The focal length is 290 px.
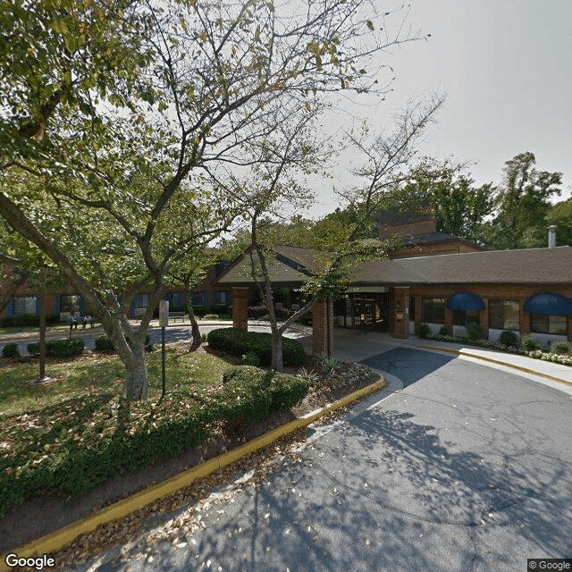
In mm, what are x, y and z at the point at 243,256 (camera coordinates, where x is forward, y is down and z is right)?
(14617, -1468, -2145)

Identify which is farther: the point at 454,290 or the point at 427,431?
the point at 454,290

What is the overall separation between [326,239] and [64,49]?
752 centimetres

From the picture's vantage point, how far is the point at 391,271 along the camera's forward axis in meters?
19.2

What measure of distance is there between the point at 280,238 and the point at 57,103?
6.43 metres

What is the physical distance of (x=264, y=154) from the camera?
7.09 m

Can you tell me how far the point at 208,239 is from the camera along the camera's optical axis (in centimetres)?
728

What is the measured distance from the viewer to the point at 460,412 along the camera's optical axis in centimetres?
705

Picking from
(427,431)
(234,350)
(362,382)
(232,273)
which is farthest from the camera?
(232,273)

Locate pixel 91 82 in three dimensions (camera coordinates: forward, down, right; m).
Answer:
(4.19, -2.95, -2.82)

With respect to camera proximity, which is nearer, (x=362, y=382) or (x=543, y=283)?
(x=362, y=382)

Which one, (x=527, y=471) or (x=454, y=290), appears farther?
(x=454, y=290)

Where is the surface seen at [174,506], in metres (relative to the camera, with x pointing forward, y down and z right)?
(4.05, 3.08, -1.56)

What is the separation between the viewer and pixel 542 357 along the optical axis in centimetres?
1166

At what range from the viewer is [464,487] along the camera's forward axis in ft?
14.5

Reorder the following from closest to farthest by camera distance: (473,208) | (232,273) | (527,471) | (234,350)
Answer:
(527,471) → (234,350) → (232,273) → (473,208)

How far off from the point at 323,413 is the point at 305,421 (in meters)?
0.67

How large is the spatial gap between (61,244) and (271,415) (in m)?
5.86

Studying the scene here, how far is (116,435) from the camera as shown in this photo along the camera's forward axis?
13.4 ft

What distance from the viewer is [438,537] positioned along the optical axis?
11.6ft

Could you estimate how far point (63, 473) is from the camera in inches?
138

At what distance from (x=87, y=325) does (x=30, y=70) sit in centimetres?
2373

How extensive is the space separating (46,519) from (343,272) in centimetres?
844
